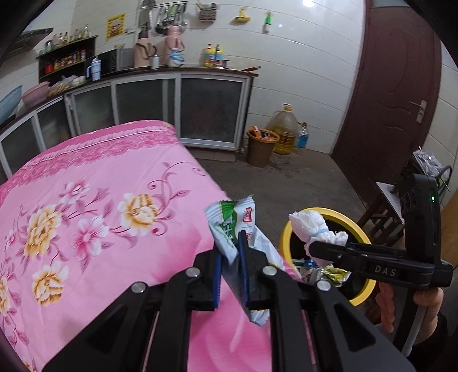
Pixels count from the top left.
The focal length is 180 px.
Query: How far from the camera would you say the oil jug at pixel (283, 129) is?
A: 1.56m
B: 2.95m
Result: A
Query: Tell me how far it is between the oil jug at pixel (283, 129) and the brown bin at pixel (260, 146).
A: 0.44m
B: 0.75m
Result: A
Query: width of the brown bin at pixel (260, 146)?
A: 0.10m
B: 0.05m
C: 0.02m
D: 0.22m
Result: D
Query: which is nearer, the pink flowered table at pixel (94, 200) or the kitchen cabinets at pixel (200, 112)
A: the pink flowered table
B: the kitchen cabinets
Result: A
